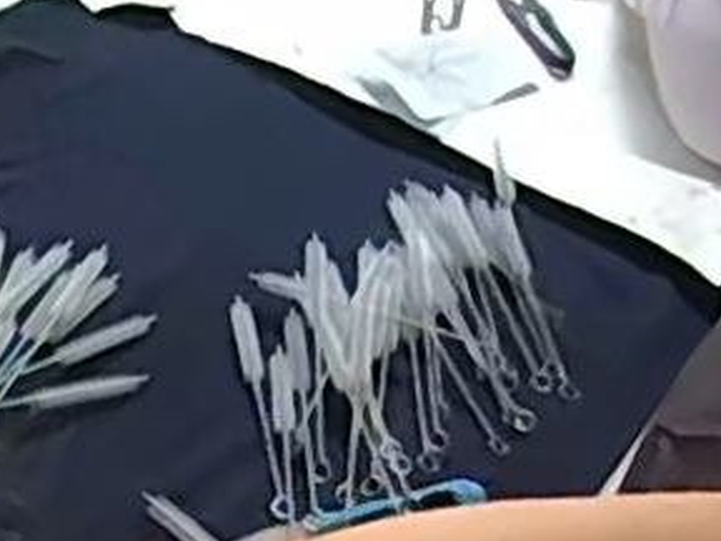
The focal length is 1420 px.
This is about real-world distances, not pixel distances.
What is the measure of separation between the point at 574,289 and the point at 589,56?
21.4 cm

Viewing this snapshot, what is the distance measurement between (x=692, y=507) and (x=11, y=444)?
1.192 ft

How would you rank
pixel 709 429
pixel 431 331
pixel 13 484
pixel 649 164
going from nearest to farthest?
pixel 13 484 → pixel 431 331 → pixel 649 164 → pixel 709 429

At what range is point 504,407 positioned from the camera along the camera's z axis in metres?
0.66

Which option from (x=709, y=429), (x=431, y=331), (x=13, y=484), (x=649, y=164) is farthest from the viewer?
(x=709, y=429)

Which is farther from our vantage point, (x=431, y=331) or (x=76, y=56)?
(x=76, y=56)

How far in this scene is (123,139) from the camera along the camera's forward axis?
790 millimetres

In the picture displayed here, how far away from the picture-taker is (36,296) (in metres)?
0.70

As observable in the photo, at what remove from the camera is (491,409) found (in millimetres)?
663

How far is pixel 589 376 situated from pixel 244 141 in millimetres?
233

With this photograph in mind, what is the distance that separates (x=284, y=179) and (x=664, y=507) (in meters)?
0.43

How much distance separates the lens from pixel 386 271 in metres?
0.71

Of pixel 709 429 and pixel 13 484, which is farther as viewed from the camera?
pixel 709 429

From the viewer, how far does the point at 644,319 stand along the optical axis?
71.0 centimetres

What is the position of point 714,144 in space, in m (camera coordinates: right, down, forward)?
(0.224, -0.080, 0.888)

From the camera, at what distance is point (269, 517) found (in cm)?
61.8

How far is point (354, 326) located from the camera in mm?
691

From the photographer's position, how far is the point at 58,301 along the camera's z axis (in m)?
0.70

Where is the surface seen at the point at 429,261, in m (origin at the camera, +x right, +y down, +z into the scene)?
(0.036, -0.004, 0.724)

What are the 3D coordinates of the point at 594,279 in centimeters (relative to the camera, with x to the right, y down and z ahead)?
(12.2, 0.5, 73.1)

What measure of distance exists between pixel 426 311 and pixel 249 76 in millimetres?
206

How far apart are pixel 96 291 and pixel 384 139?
0.637 feet
